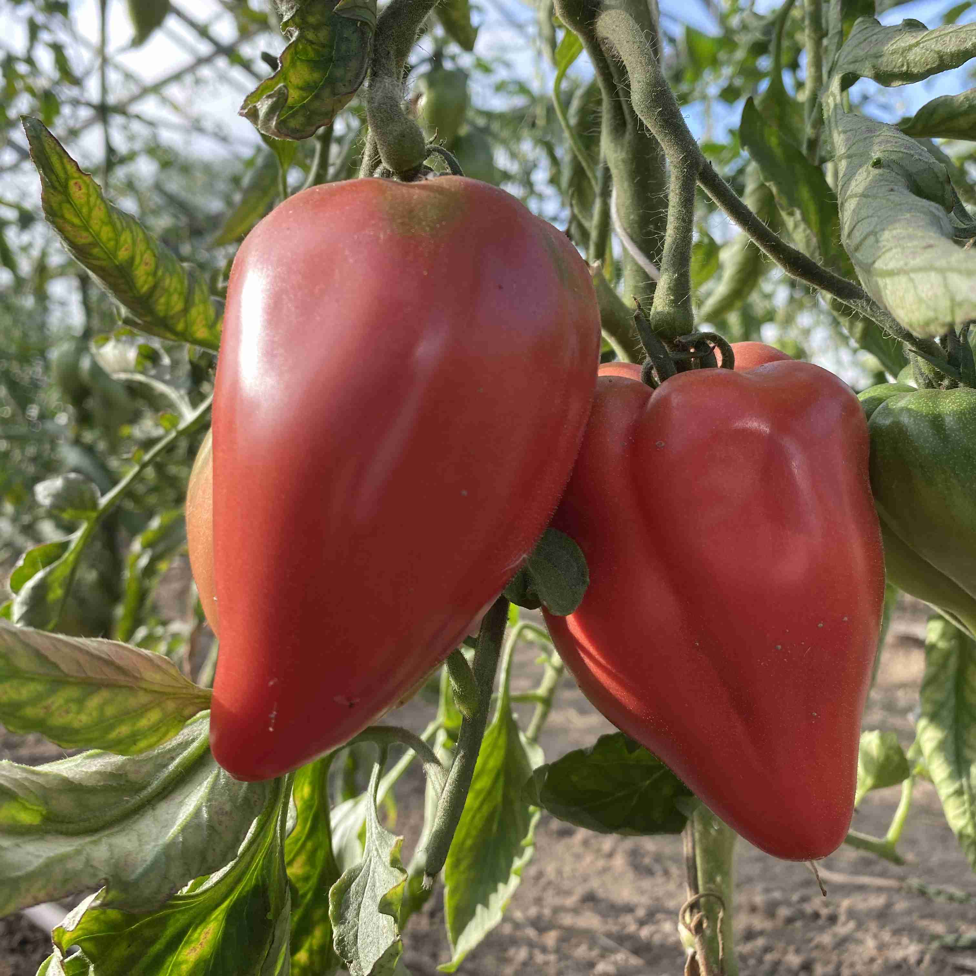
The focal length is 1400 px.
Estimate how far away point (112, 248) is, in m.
0.33
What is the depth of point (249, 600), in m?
0.24
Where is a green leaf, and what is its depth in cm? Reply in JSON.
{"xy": [811, 219], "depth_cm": 35.9}
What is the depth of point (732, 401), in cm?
28.0
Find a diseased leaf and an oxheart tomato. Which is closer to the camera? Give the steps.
Diseased leaf: at (490, 838), depth ≈ 41.3 cm
Oxheart tomato: at (380, 445), depth ≈ 24.3 cm
Depths: 24.3 < 41.3
Closer to the camera: oxheart tomato
